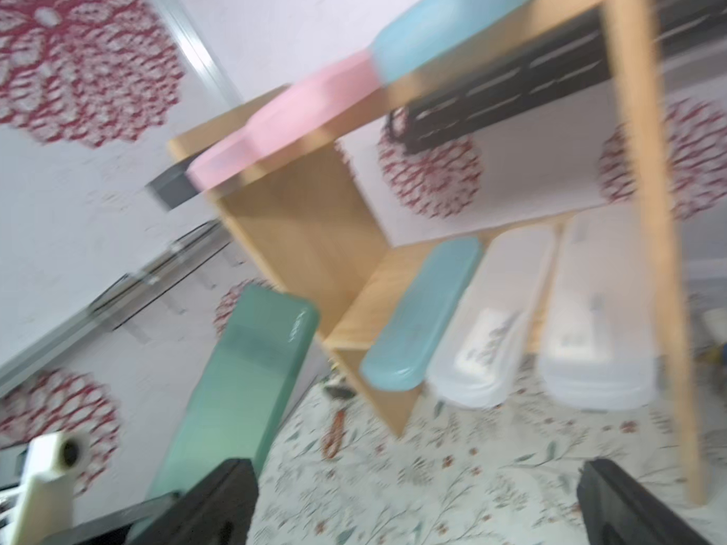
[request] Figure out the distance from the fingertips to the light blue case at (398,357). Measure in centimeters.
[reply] Approximately 24.8 cm.
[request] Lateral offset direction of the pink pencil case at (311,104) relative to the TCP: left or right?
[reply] Left, as far as I can tell.
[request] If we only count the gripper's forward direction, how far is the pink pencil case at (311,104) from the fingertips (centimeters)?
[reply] It's 13.6 cm.
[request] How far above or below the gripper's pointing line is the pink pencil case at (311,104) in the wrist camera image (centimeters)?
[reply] 8.2 cm up in the wrist view.
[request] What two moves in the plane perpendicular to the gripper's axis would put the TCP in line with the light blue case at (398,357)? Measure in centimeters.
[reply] Move 2.0 cm left and 12.7 cm down.
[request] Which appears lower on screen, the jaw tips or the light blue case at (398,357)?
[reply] In the photo, the jaw tips appear lower than the light blue case at (398,357).
